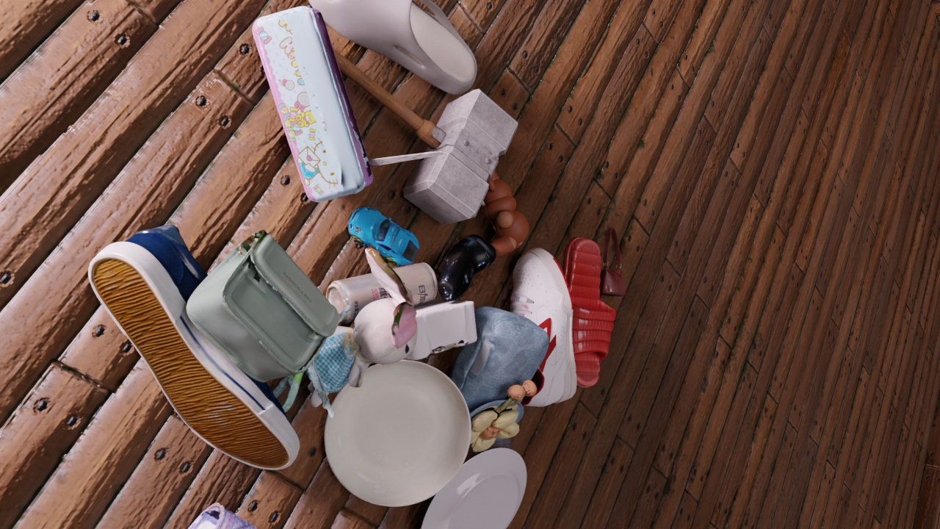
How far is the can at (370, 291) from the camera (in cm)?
84.9
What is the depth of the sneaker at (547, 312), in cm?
100.2
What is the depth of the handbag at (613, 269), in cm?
117.0
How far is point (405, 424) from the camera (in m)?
0.829
